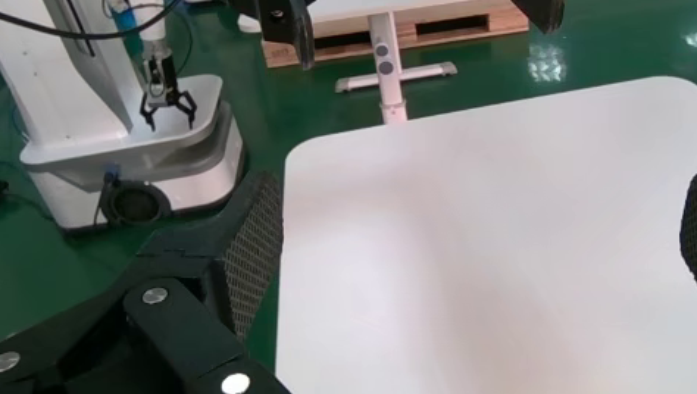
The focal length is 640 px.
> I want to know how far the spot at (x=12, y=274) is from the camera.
183.5 centimetres
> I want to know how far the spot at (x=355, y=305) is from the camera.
61.8 centimetres
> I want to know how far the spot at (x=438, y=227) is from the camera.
68.8 centimetres
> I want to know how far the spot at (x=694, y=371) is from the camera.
50.8 centimetres
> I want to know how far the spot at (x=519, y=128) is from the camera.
82.5 centimetres
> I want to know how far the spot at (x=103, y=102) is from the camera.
119.8 centimetres
